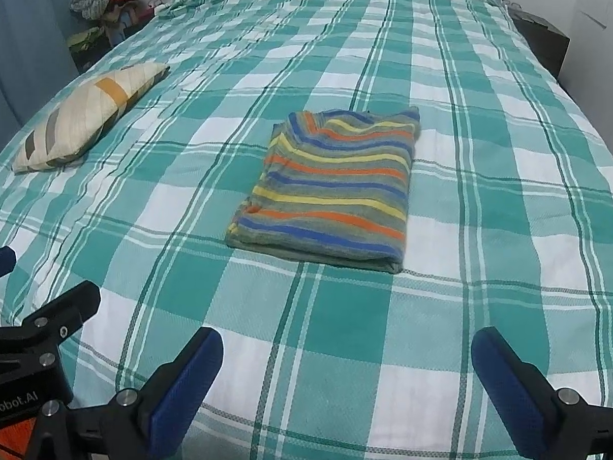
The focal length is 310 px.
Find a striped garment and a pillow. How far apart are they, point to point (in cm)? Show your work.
Striped garment: at (328, 198), depth ~ 34.9 cm
Pillow: at (99, 102), depth ~ 45.2 cm
Difference in the image plane ~ 54.3 cm
Depth difference = 45.2 - 34.9 = 10.3 cm
Distance = sqrt(difference in the image plane**2 + depth difference**2) = sqrt(54.3**2 + 10.3**2) = 55.3 cm
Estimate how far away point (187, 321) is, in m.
0.270
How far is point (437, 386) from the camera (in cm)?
23.6
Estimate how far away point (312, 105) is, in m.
0.465
